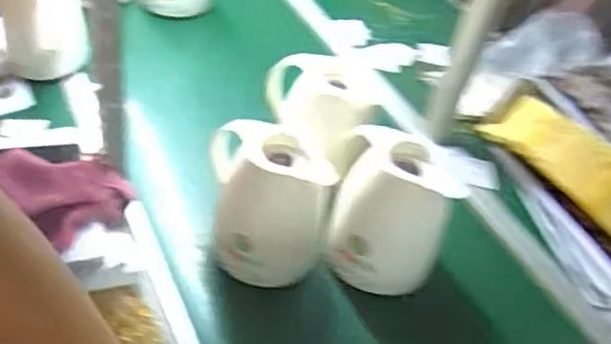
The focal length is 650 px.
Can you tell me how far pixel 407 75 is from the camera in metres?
1.313

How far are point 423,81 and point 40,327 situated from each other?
3.428ft

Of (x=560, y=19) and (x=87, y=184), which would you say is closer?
(x=87, y=184)

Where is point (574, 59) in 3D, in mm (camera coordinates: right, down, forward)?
(452, -194, 1210)

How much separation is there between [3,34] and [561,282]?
1084 millimetres

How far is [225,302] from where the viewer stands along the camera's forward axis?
90.6 centimetres

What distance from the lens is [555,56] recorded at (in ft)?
4.026

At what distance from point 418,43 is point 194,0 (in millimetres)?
476

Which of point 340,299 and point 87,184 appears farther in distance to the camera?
point 340,299

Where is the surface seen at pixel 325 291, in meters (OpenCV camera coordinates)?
(0.022, 0.161, 0.896)

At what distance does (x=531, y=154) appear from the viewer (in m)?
1.039

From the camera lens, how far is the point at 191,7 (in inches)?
52.41

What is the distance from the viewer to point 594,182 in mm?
962

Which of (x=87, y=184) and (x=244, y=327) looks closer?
(x=87, y=184)

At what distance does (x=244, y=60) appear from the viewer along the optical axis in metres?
1.339

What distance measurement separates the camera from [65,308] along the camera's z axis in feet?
1.174

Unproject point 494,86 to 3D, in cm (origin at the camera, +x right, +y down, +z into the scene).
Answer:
(32.8, -15.2, 123.2)

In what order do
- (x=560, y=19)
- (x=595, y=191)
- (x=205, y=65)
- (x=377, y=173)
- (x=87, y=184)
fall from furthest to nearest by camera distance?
(x=205, y=65)
(x=560, y=19)
(x=595, y=191)
(x=377, y=173)
(x=87, y=184)

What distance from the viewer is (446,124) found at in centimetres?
125.9

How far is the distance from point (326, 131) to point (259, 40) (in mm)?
444

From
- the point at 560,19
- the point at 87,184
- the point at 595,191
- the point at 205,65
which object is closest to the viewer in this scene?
the point at 87,184

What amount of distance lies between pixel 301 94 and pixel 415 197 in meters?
0.247

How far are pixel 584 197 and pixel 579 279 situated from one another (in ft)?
0.427
